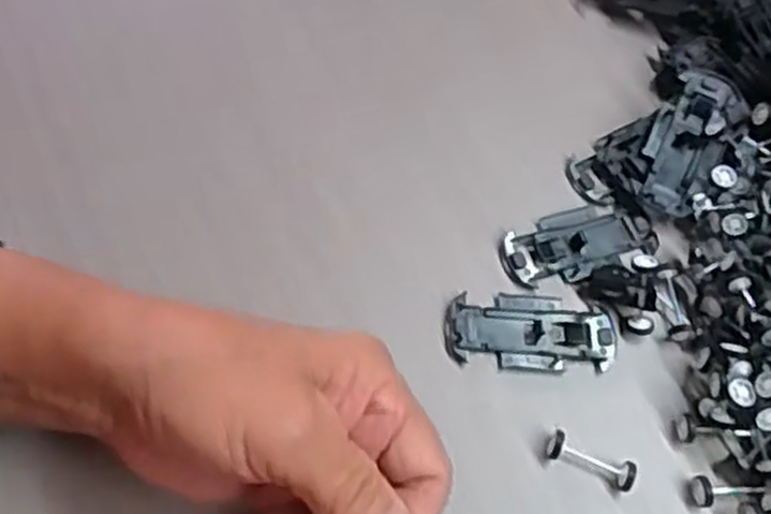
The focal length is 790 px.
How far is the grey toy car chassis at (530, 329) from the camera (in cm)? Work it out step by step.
Opposite edges: (442, 328), (617, 339)
Real size ~ 7.0 cm
Size in the image = sqrt((617 - 442)**2 + (339 - 328)**2) = 175 px
Depth = focal length * real size / size in the image = 790 * 7.0 / 175 = 31.6 cm
